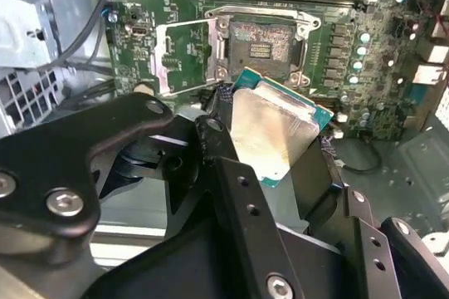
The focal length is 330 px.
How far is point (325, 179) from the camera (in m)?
0.13
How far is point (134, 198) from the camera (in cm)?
26.3
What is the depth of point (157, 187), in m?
0.28
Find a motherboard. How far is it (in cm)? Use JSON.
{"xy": [332, 25], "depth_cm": 29.2}
